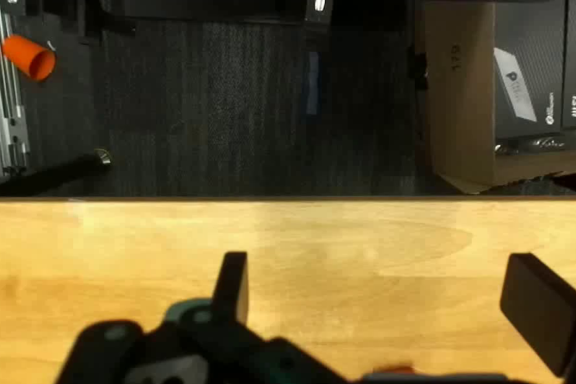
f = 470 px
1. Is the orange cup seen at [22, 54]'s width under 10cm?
yes
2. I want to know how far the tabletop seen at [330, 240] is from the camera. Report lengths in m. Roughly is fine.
0.43m
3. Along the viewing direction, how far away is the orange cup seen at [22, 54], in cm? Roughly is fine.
103cm
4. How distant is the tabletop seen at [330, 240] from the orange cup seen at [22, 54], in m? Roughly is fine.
0.95m
